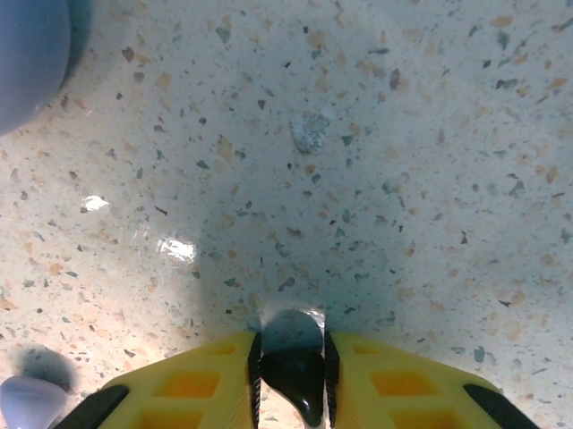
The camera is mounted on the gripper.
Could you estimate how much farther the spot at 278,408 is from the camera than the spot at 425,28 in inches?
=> 1.3
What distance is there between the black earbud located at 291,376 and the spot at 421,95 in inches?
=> 2.7
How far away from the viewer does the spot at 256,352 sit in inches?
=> 3.2
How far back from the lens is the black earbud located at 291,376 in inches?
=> 3.3
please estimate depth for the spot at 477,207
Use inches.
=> 3.1
